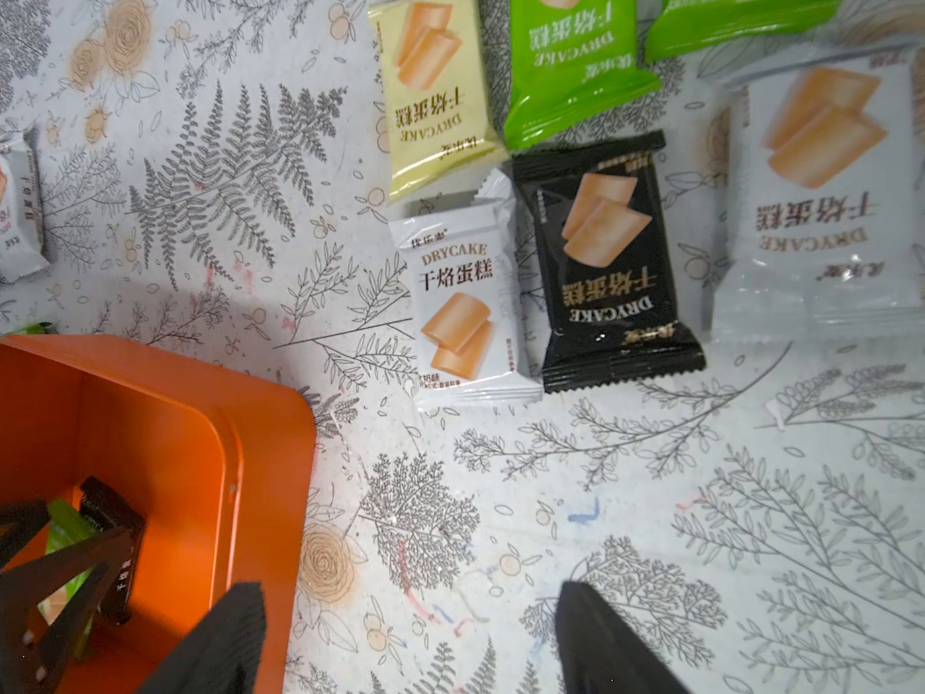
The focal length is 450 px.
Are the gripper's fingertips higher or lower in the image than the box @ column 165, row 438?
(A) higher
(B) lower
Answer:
(B) lower
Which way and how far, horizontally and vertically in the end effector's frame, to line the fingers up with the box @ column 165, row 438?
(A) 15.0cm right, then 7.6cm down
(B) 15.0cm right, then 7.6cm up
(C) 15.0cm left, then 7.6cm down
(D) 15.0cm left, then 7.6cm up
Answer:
(C) 15.0cm left, then 7.6cm down
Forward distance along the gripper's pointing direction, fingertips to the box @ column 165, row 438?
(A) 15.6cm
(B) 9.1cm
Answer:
(A) 15.6cm
